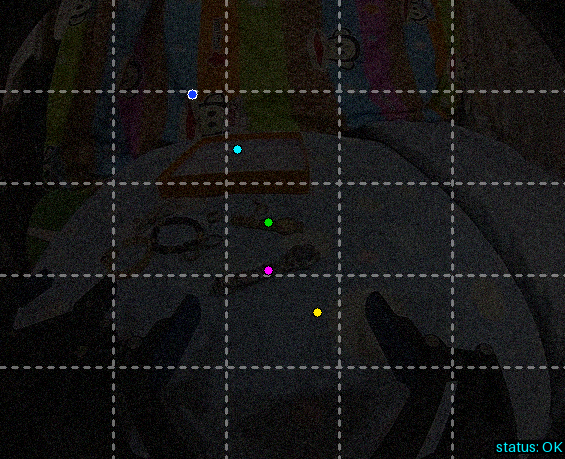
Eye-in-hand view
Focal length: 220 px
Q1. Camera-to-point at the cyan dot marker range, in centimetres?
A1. 41.5 centimetres

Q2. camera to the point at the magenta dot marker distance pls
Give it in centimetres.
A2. 17.6 centimetres

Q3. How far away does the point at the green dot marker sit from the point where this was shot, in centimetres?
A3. 22.6 centimetres

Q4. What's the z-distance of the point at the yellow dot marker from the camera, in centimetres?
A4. 14.9 centimetres

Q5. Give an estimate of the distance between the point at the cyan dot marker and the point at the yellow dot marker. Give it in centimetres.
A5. 37.3 centimetres

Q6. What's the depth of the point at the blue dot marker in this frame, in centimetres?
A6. 49.4 centimetres

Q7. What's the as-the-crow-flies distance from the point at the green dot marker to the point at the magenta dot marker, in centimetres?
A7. 6.6 centimetres

